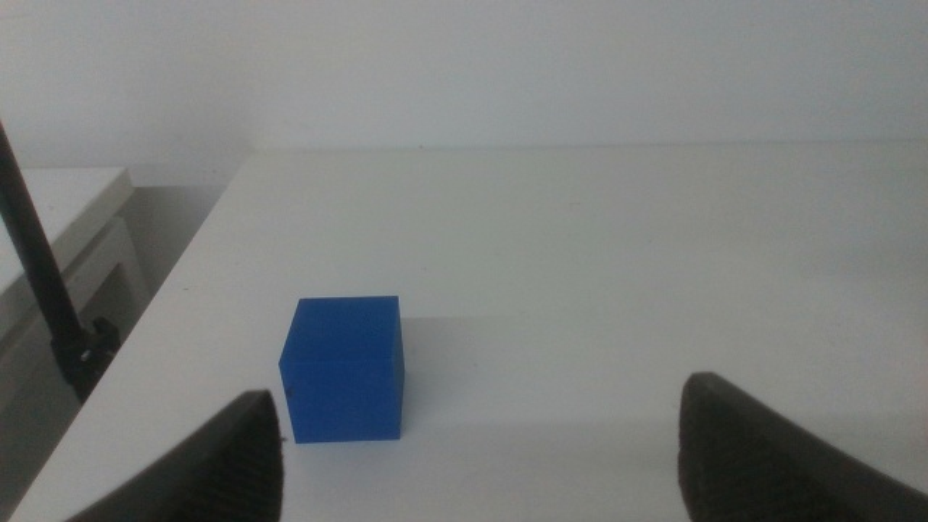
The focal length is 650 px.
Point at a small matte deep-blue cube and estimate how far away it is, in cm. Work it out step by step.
Location: (342, 369)
Endpoints: (340, 297), (344, 439)
Size in pixels = sqrt((344 - 340)^2 + (439 - 297)^2) = 142 px
Real size ≈ 7.0 cm
Depth = focal length * real size / size in pixels = 650 * 7.0 / 142 = 32.0 cm
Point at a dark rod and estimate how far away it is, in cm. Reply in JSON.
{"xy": [21, 218], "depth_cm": 42.5}
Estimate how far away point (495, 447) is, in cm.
31.5
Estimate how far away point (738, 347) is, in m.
0.37
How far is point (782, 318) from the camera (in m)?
0.39
